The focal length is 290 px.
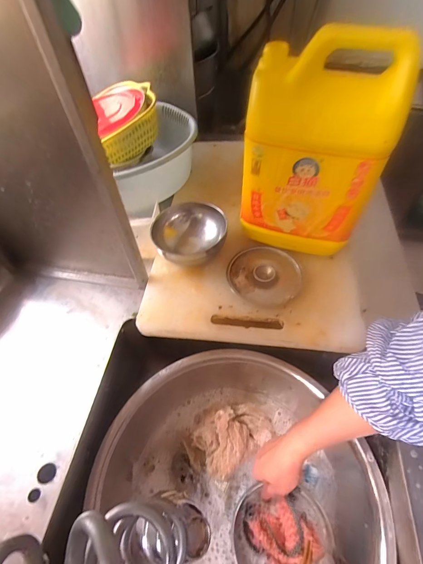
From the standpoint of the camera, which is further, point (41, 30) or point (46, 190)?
point (46, 190)

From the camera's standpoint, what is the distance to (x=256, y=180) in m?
0.420

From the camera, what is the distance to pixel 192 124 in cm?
59.9

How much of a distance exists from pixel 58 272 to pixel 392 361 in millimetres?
536

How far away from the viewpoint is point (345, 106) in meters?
0.320

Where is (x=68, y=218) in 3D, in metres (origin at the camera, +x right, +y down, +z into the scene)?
(-0.213, -0.094, 0.432)

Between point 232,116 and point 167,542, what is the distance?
1.285 metres

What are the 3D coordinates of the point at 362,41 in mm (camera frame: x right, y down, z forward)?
(157, -250, 303)

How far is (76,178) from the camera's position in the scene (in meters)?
0.360

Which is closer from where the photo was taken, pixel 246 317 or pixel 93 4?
pixel 246 317

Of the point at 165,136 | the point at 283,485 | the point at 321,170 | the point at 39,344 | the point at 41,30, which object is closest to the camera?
the point at 41,30

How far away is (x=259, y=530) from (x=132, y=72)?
105.0 cm

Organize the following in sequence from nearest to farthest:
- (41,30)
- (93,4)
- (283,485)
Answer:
(41,30) < (283,485) < (93,4)

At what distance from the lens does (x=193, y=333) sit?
17.28 inches

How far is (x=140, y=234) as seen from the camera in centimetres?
50.2

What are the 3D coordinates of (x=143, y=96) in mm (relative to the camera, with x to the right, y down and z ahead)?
(-139, -379, 595)

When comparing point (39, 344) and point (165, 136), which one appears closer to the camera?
point (39, 344)

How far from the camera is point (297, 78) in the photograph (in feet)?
1.063

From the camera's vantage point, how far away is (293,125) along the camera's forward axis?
1.151ft

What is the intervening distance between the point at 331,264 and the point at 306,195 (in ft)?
0.486

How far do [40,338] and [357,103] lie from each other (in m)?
0.548

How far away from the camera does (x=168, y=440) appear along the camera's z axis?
0.521m

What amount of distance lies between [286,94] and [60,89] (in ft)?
0.781
